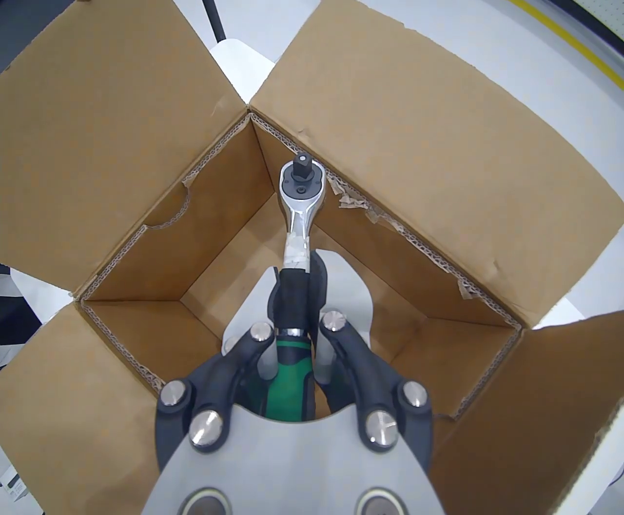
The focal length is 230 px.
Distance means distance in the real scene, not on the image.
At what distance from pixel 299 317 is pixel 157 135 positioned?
0.18 m

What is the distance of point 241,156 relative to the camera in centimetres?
24.0

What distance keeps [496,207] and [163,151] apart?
10.80 inches

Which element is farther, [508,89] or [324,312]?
[508,89]

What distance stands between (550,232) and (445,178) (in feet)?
0.31

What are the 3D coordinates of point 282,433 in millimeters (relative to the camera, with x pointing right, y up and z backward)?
(-5, -43, -57)

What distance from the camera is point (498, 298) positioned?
0.18 meters

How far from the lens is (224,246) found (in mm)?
348

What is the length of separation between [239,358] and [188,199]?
7.62 inches

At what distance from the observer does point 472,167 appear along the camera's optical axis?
185 millimetres

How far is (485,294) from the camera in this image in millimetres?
190

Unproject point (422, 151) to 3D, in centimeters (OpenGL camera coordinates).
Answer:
(9.9, 8.6, -19.2)

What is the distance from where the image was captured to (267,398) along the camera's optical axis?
94 millimetres

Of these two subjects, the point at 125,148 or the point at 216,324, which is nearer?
the point at 125,148

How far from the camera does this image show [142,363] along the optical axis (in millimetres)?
190

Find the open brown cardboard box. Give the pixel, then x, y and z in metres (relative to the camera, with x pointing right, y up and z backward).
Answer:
(414, 160), at (0.092, 0.079, -0.194)

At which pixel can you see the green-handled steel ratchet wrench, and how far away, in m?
(298, 205), 0.135 m

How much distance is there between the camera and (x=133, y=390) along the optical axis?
176 mm
